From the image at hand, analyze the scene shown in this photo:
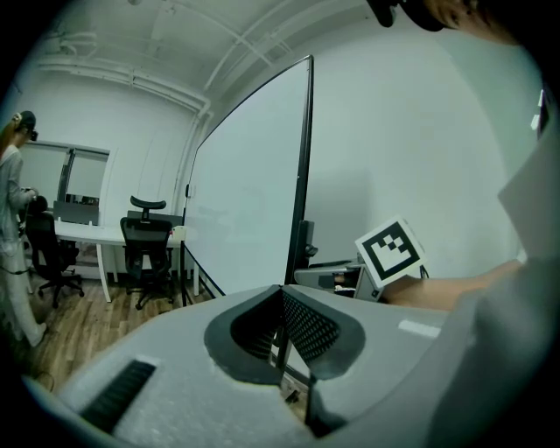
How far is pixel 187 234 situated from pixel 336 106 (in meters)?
1.412

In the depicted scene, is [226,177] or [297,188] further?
[226,177]

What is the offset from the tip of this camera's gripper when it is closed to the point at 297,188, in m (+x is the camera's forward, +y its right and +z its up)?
(0.156, 0.025, 0.124)

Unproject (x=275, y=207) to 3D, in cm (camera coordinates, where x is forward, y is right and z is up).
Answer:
(30.8, -1.4, 3.5)

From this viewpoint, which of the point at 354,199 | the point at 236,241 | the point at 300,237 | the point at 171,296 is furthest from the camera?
the point at 171,296

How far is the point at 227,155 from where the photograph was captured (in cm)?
53.8

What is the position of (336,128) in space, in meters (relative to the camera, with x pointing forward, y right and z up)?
(0.652, 0.328, 0.561)

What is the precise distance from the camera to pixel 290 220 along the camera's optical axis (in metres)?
0.274

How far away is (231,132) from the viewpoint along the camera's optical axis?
551mm

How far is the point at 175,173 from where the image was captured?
170.2 centimetres

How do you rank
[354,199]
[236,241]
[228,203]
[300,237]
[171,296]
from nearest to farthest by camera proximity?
[300,237]
[236,241]
[228,203]
[354,199]
[171,296]

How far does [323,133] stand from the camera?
709 millimetres

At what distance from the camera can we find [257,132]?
0.396m

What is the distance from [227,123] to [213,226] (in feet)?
1.913

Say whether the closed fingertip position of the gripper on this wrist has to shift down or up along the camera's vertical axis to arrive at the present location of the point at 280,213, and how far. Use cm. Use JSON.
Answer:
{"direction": "up", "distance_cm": 7.5}

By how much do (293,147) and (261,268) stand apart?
0.305 meters

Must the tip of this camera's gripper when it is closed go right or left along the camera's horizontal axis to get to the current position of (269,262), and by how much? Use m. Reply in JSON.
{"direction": "left", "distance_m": 0.036}

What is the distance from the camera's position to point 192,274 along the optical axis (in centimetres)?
188.0

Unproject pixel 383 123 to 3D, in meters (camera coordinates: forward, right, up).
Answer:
(0.478, 0.525, 0.506)

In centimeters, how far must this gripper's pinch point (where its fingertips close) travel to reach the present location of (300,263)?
14.2

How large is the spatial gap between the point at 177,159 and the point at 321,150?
7.341 feet

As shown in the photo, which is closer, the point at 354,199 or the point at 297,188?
the point at 297,188

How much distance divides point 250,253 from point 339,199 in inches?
20.01

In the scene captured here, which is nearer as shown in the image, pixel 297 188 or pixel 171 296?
pixel 297 188

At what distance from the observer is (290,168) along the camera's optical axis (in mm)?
284

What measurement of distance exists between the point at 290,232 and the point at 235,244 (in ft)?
0.740

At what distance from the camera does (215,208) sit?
0.553 metres
